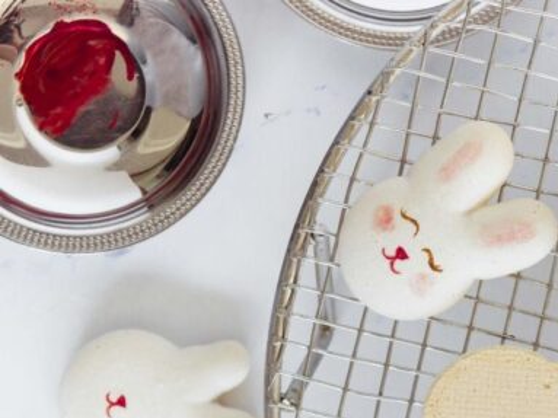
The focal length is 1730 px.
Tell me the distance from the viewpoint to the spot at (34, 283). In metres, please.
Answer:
0.574 metres.
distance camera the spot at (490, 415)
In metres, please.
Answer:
0.490 metres.
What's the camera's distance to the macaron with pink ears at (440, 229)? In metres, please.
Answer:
0.482 metres.
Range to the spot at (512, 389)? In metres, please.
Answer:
0.490 metres.
